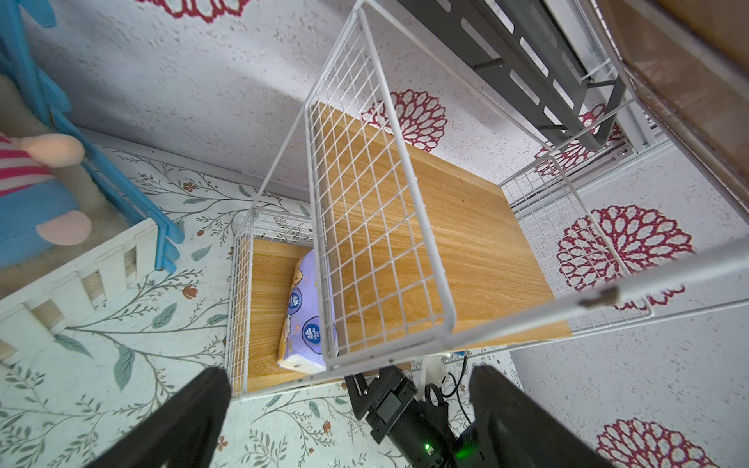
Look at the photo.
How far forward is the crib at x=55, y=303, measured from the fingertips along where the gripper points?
98 mm
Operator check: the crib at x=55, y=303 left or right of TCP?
left
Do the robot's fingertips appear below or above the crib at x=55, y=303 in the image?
below
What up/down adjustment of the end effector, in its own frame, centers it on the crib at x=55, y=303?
53 mm down
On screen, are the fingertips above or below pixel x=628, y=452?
above
